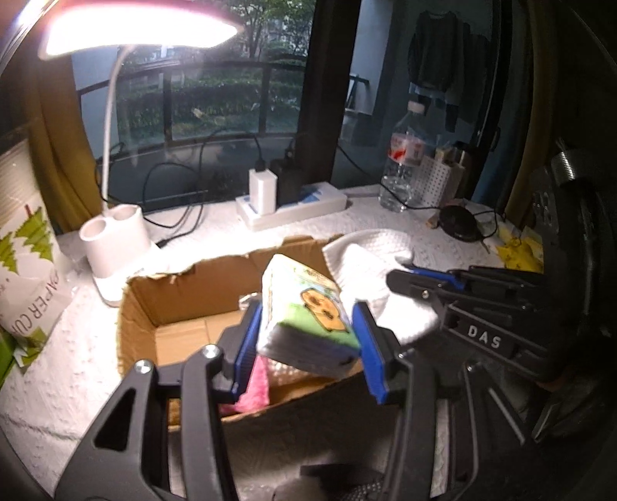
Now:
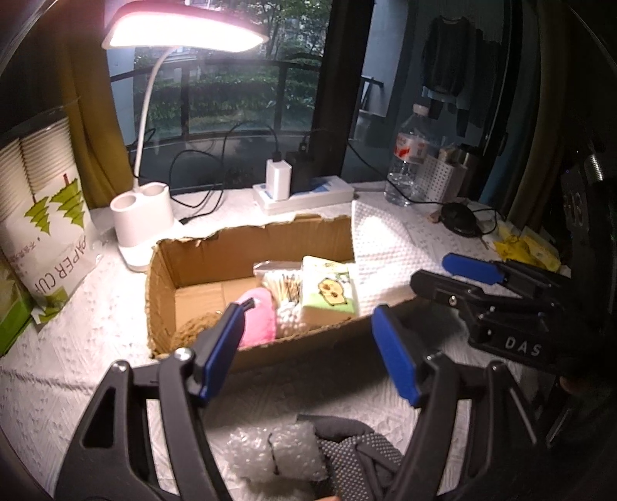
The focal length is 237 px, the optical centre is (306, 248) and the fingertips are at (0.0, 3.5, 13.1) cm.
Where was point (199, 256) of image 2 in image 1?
[176, 292]
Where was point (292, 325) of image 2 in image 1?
[287, 372]
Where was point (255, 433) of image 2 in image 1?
[258, 495]
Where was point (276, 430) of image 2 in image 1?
[279, 484]
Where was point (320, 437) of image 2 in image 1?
[327, 490]
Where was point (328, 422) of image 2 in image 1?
[334, 470]
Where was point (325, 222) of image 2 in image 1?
[319, 244]
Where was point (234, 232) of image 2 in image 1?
[213, 263]
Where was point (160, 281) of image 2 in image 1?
[134, 326]
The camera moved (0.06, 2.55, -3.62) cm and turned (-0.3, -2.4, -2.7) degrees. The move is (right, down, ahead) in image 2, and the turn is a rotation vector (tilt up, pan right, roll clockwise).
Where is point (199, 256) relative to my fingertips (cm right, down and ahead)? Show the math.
Match in image 1: (176, 292)
Lens distortion: too large to triangulate
Depth by eye ≈ 22.8 cm
Right of the camera ≈ -11.1 cm
Down from the camera ≈ 0.8 cm
Offset = (right, down, depth) − fingertips = (-11.1, 0.8, 22.8) − (0.0, 3.5, 13.1) = (-11.1, -2.7, 9.7) cm
Between the fingers? no
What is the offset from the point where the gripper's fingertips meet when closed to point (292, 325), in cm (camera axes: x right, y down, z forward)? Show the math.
Match in image 1: (287, 372)
Lens distortion: too large to triangulate
Depth by eye ≈ 20.2 cm
Right of the camera ≈ -1.2 cm
Down from the camera ≈ 6.8 cm
Offset = (right, down, depth) − fingertips = (-1.2, 6.8, 20.2) − (0.0, 3.5, 13.1) = (-1.2, 3.3, 7.1) cm
Between the fingers? no
